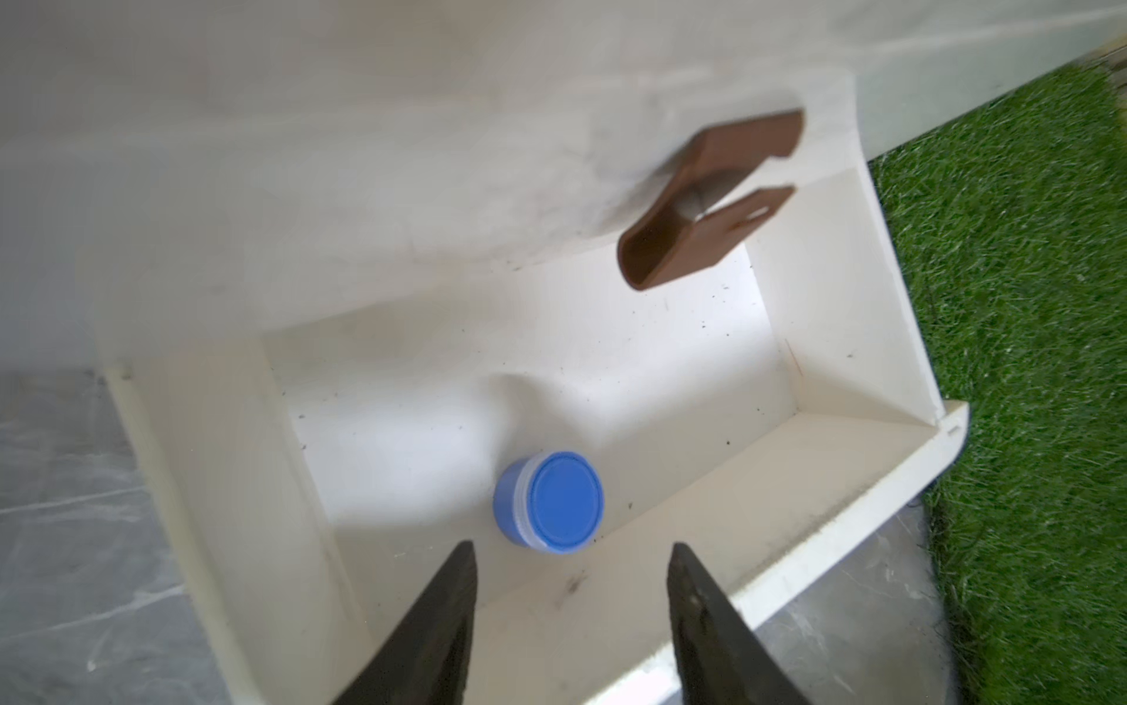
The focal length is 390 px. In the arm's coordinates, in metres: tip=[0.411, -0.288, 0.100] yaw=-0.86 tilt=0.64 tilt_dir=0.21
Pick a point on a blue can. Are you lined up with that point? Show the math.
Blue can: at (549, 488)
Spot straight below the gripper: (519, 502)
Gap right in the picture ≈ 0.010 m
Gap up in the picture ≈ 0.004 m
Picture right, in the arm's axes = (cos(yaw), sin(yaw)) = (cos(-0.86), sin(-0.86)) = (0.652, -0.758)
Picture up, in the arm's axes = (-sin(yaw), cos(yaw)) = (0.758, 0.652)
Move = gap right × picture right + gap up × picture up = 0.010 × (0.652, -0.758) + 0.004 × (0.758, 0.652) = (0.010, -0.005) m
New position = tip + move = (0.411, -0.288) + (0.010, -0.005) = (0.421, -0.293) m
Distance to move = √(0.010² + (-0.005)²) = 0.011 m
Lined up (within 0.02 m)? 0.011 < 0.02, so yes
